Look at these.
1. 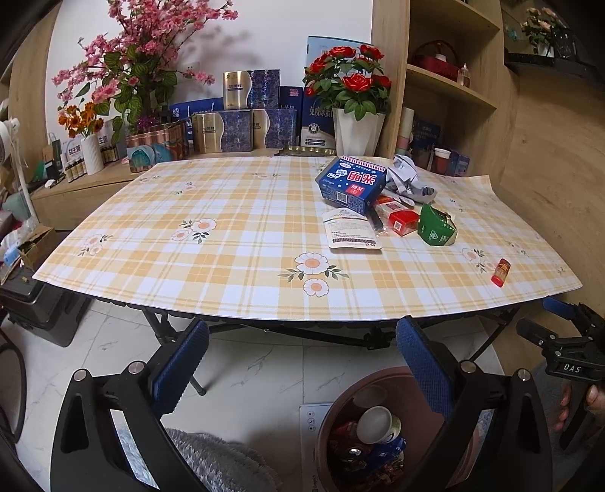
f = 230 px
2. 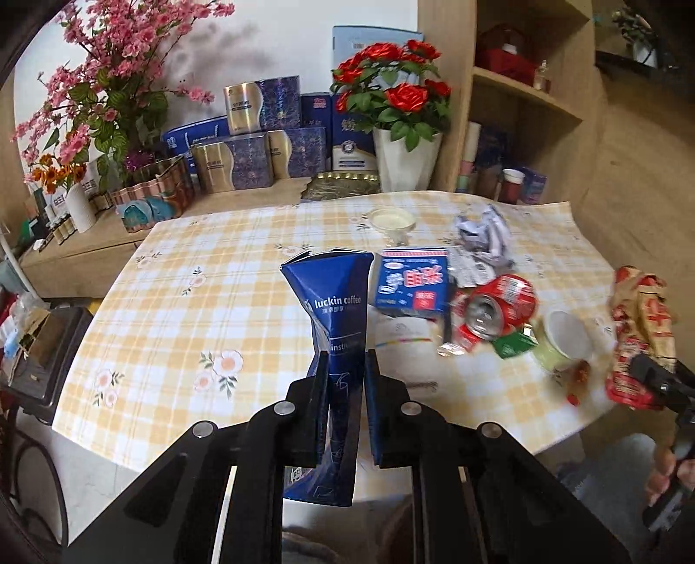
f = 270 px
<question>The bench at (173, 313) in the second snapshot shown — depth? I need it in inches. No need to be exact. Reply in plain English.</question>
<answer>Somewhere near 13 inches.</answer>
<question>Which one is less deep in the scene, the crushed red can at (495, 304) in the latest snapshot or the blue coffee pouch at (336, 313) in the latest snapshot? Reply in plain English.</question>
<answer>The blue coffee pouch, I think.</answer>
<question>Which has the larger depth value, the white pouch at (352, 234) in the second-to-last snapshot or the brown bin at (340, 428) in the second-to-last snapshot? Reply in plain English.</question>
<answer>The brown bin.</answer>
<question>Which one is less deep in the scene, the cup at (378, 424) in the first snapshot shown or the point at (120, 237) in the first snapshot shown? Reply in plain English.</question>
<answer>Going with the point at (120, 237) in the first snapshot shown.</answer>
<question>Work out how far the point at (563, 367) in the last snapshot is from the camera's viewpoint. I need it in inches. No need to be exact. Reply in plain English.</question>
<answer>It's about 10 inches away.</answer>
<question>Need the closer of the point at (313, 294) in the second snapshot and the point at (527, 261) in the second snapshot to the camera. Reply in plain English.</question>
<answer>Looks like the point at (313, 294) in the second snapshot.</answer>
